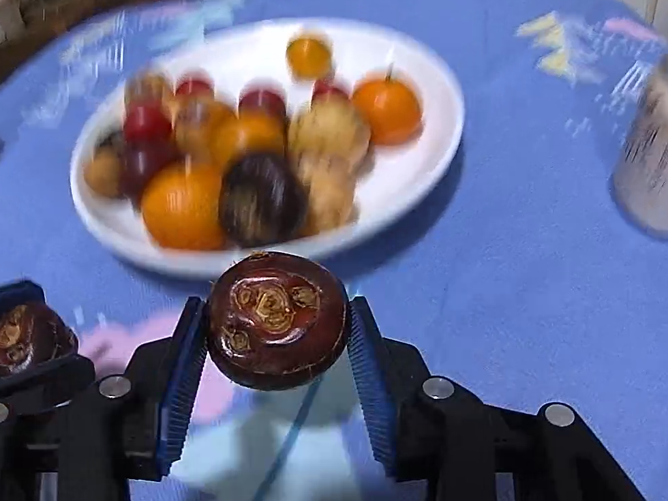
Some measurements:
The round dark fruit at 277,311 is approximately 0.038 meters in width.
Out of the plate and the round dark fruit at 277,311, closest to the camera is the round dark fruit.
